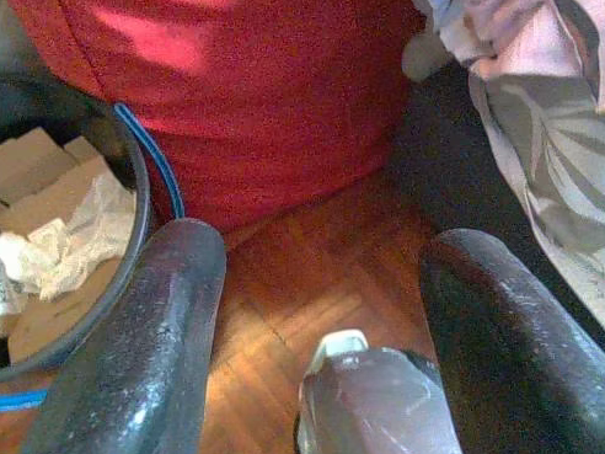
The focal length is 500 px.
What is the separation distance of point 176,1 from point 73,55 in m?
0.097

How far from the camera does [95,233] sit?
1.727 ft

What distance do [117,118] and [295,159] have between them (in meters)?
0.217

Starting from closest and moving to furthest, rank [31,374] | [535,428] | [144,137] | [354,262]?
[535,428], [31,374], [144,137], [354,262]

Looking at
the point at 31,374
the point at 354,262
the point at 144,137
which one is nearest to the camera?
the point at 31,374

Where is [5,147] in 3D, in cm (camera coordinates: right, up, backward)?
(-30.8, 8.3, -49.8)

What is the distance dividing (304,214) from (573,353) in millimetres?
648

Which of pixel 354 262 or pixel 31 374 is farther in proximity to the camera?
pixel 354 262

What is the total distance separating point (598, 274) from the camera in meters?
0.449

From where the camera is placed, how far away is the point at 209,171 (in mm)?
546

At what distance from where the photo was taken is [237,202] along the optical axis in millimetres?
615

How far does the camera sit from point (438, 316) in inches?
3.82

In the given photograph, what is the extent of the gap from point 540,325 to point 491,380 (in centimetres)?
1.1

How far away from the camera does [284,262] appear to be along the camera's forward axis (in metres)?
0.685

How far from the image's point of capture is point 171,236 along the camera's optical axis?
3.54 inches

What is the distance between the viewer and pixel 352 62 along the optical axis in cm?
51.3

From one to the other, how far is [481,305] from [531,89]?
37.2cm

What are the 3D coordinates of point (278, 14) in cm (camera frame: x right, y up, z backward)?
(-2.1, 18.4, -42.3)

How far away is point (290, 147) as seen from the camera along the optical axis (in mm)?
567

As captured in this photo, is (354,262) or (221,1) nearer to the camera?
(221,1)

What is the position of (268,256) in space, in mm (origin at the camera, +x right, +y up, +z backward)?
(-48, -41, -688)

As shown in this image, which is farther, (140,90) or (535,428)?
(140,90)

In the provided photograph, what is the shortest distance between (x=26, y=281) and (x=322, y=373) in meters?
0.382
